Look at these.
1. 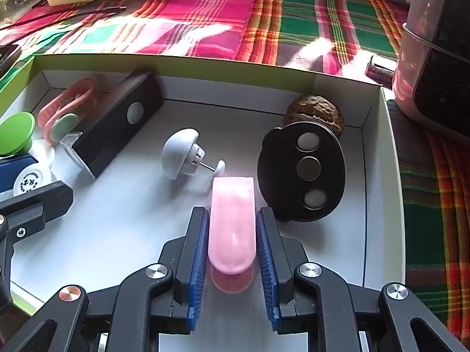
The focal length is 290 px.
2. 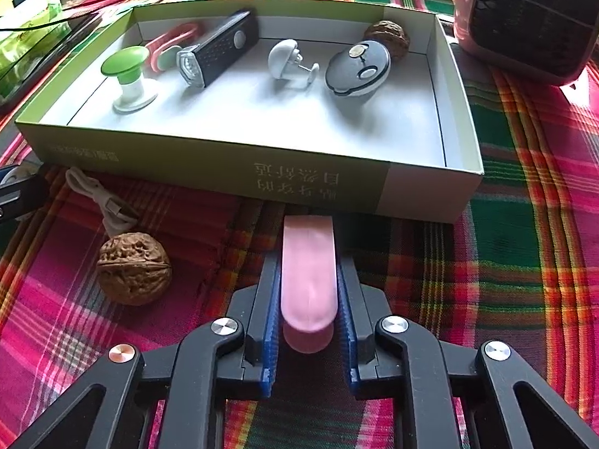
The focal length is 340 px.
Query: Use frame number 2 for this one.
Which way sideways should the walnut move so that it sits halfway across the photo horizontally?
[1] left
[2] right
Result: 2
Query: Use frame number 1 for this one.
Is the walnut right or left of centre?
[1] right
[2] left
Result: 1
